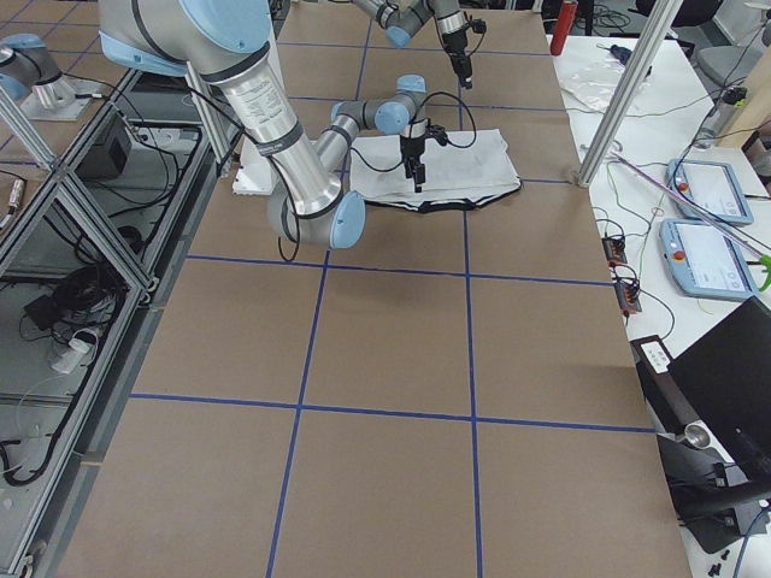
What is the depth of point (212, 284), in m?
1.219
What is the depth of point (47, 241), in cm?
224.3
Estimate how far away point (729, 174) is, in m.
1.620
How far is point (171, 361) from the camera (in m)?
1.088
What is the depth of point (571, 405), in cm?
102.9
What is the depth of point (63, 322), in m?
1.960
